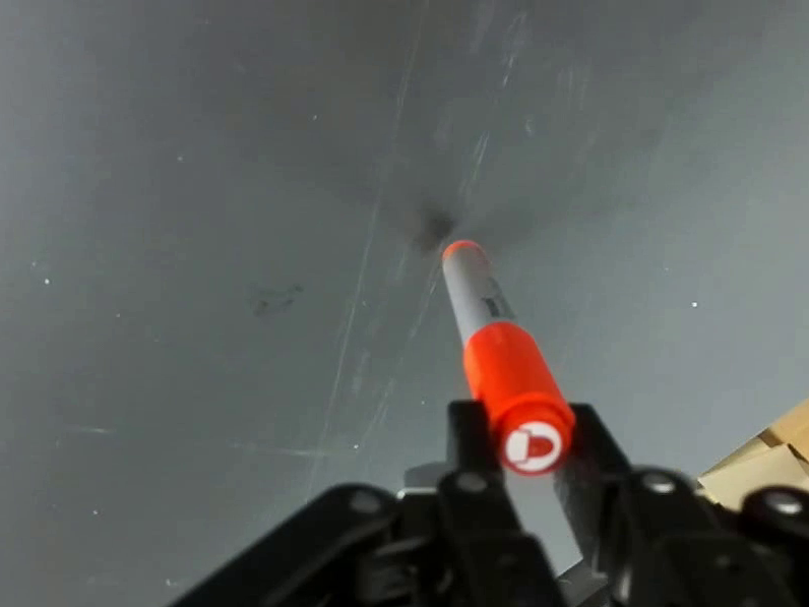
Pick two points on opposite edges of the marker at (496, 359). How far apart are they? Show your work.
Actual size: about 1.9 cm
Endpoints: (465, 374), (534, 341)
Size in the image = sqrt((534 - 465)^2 + (374 - 341)^2) = 76 px
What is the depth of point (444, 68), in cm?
24.1
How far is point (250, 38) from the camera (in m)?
0.22
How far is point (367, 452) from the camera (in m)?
0.34
